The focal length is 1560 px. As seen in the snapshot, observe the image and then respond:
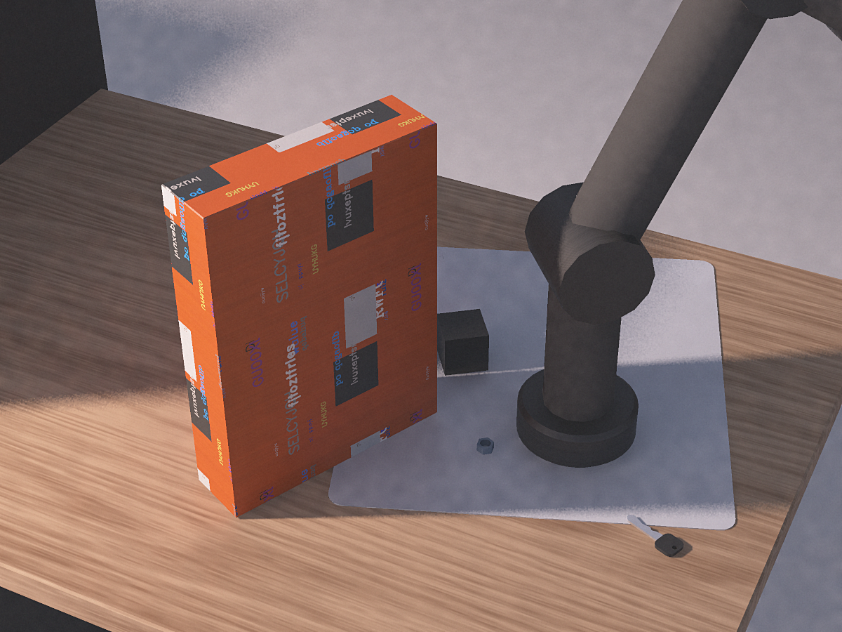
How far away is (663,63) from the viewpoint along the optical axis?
1.098 metres

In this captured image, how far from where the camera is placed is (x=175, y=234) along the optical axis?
3.606 ft

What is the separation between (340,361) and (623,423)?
237 millimetres

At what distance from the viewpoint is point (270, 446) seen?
1.207 metres

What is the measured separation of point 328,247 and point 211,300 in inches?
3.93

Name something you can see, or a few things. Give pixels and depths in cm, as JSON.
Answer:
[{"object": "cube", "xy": [462, 342], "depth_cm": 134.1}, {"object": "box", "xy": [307, 298], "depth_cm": 115.2}]

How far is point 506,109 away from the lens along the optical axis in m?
3.552

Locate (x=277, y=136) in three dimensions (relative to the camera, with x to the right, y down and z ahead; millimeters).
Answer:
(-155, -194, 1685)

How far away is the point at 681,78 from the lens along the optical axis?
1092 millimetres

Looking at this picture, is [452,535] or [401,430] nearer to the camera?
[452,535]

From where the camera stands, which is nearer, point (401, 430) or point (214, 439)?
point (214, 439)

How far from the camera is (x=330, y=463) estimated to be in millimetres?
1263

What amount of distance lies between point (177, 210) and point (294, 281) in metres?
0.106

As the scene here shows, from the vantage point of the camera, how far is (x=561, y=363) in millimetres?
1230

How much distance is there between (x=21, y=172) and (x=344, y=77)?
2.099m

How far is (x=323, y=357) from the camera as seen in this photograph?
119.5 centimetres

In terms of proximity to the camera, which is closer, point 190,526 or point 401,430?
point 190,526

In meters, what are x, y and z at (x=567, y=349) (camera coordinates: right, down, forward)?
(0.115, 0.026, 1.218)
